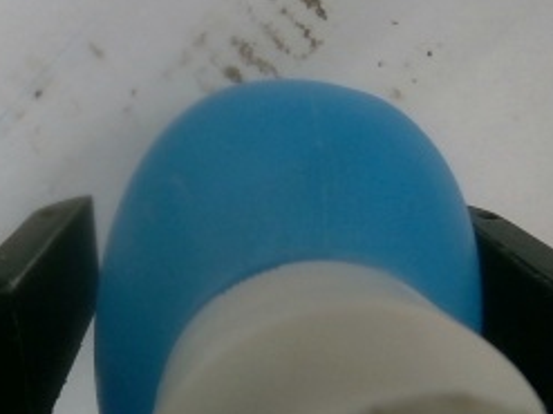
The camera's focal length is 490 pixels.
Distance from camera to the spot at x=115, y=30: does it exceed 4 inches? Return a boolean. true
Could you work out the distance between the spot at x=43, y=61 and the spot at x=151, y=48? Answer in inches. Number only. 1.8
What depth would a depth sensor at the camera report for the spot at x=428, y=126? Answer in inches. Number only. 9.0
I want to know how far the spot at x=43, y=61 is from the camera. Answer in inches. Number only. 7.8
Tell me whether the spot at x=14, y=68 is closer to the camera than the spot at x=525, y=52. Return a boolean. true
What depth would a depth sensor at the camera report for the spot at x=124, y=133? Answer in inches. Number only. 8.2
